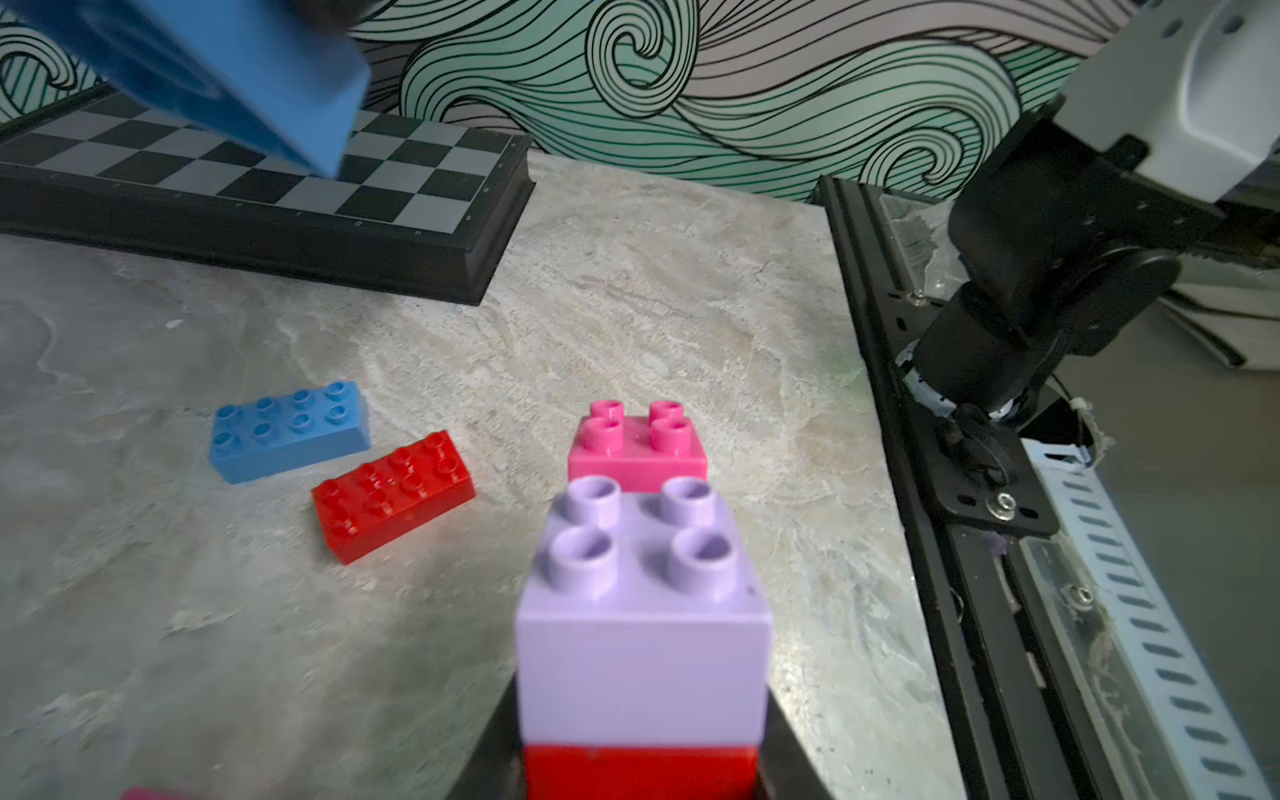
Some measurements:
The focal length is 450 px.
In image pixels, stepping by dx = x of the loose blue brick @ x=288, y=428 minus x of the lilac brick @ x=645, y=625 moves you which way, left or right?
Answer:
Left.
Suppose an object were set at the exact midpoint of the loose blue brick @ x=288, y=428 and the lilac brick @ x=645, y=625. Would it show up right of the loose blue brick @ x=288, y=428 in the image?
Answer:
Yes.
